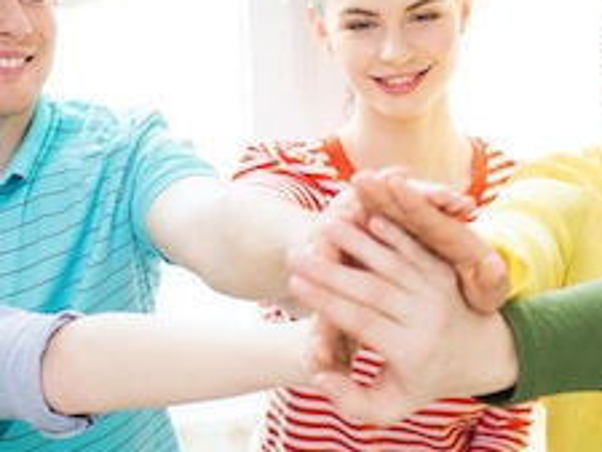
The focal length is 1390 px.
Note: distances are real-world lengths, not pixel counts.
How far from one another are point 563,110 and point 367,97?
0.71 metres

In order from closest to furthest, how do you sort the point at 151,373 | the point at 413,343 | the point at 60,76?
the point at 413,343 < the point at 151,373 < the point at 60,76

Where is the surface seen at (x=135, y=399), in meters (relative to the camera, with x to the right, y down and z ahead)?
(-0.17, 0.18, 1.45)

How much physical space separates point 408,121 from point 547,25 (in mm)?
638

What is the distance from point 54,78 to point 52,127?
512 mm

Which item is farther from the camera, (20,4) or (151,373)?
(20,4)

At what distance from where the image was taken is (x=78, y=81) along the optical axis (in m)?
2.30

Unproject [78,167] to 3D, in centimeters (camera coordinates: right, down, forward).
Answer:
(-28, -7, 176)

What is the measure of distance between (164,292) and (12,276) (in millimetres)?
693

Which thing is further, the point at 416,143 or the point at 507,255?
the point at 416,143

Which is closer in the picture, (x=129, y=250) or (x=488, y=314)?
(x=488, y=314)

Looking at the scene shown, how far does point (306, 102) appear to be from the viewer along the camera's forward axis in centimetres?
224

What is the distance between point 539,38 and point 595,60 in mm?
114

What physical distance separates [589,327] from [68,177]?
0.80 metres

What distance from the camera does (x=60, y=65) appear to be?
89.9 inches

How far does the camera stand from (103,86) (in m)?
2.31

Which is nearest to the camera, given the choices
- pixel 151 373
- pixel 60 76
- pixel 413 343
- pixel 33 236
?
pixel 413 343

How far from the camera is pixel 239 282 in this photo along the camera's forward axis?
1.53 meters

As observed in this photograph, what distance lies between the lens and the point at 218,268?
1563 millimetres

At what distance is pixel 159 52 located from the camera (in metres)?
2.29

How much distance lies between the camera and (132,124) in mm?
1809

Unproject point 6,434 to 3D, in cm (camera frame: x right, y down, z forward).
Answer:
(-36, 25, 173)

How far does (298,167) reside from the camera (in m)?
1.84
